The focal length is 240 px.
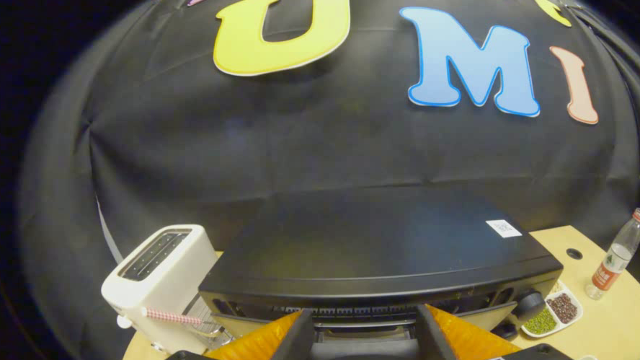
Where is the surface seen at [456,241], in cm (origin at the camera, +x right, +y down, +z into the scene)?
(13.8, 6.8, 19.6)

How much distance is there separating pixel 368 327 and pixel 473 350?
0.309ft

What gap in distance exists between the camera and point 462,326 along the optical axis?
0.08 meters

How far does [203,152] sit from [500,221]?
581 mm

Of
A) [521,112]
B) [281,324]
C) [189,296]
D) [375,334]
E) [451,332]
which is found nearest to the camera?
[451,332]

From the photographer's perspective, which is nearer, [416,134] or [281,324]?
[281,324]

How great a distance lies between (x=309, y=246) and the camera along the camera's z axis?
22.7 centimetres

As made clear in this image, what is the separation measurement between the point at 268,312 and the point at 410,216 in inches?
8.03

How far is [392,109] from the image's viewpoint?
0.42m

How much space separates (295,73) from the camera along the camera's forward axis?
1.372ft

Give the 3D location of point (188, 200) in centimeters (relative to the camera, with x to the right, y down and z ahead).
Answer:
(-34.9, 4.7, 53.6)

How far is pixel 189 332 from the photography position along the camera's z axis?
0.24 metres

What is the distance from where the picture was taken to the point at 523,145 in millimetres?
395

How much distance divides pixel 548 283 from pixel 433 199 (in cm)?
21.6

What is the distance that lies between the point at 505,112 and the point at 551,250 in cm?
41.7

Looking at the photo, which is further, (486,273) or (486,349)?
(486,273)

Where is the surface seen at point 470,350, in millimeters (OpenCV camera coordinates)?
(64, 84, 58)

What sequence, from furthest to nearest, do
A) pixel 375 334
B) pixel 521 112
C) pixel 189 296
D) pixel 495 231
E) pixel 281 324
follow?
pixel 521 112 > pixel 189 296 > pixel 495 231 > pixel 375 334 > pixel 281 324

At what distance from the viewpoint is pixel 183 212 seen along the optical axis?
1.802ft

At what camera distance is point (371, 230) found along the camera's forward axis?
24.5cm

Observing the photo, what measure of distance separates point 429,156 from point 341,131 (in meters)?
0.19

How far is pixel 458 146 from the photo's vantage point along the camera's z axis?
429 mm

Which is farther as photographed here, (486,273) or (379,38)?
(379,38)
